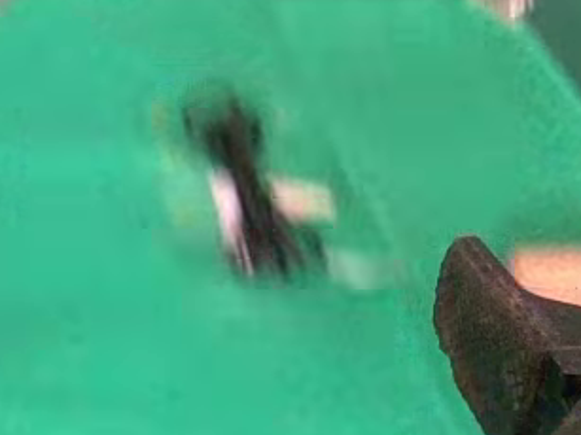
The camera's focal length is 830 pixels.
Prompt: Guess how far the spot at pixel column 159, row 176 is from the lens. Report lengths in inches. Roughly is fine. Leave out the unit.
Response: 26

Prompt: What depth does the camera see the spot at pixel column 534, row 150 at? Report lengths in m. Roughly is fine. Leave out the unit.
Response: 0.77

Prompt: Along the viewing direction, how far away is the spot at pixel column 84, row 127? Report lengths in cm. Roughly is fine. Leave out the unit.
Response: 70

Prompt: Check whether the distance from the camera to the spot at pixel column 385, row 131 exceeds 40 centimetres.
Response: Yes

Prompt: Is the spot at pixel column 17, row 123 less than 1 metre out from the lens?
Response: Yes

